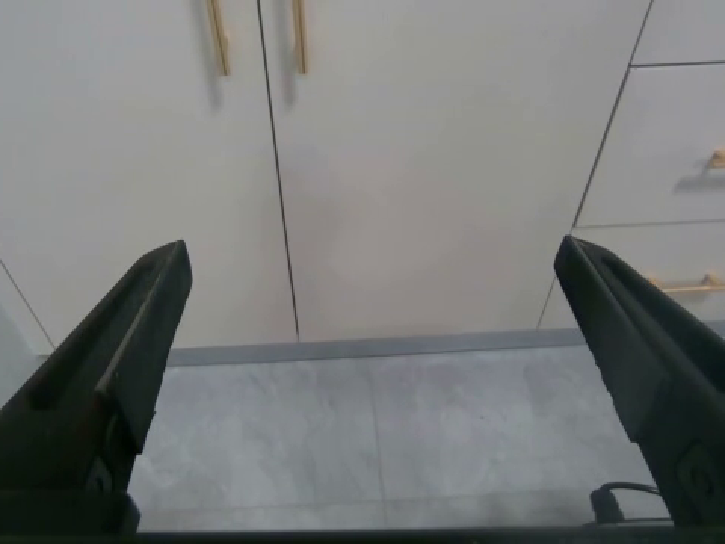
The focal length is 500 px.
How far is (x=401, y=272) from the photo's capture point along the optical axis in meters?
0.753

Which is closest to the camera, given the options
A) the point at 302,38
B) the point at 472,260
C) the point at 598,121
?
the point at 302,38

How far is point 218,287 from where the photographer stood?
2.416 feet

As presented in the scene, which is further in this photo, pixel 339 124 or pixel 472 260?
pixel 472 260

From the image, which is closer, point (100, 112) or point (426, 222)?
point (100, 112)

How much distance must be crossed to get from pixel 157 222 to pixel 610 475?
0.806 m

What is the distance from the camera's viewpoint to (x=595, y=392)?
0.901 metres

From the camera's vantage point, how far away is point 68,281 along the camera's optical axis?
0.693 meters

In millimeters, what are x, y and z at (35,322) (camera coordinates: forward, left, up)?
(739, 515, -80)

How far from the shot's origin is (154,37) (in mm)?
491

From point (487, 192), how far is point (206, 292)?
437 millimetres

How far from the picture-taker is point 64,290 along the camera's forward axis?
0.703 m

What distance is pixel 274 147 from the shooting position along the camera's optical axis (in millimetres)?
591

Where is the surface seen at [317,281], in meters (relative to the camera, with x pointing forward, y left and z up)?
(0.749, 0.067, -0.015)

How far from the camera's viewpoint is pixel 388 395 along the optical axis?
894mm

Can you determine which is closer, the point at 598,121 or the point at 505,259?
the point at 598,121

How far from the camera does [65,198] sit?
1.975 feet

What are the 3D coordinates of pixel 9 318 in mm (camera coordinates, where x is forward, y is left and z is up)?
(722, 545, -71)

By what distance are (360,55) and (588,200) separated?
384 millimetres

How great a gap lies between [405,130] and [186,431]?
0.627 metres

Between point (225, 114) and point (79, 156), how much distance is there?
188 mm

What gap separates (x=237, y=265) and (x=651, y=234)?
0.628 m

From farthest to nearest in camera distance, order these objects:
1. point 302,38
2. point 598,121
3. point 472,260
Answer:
point 472,260, point 598,121, point 302,38
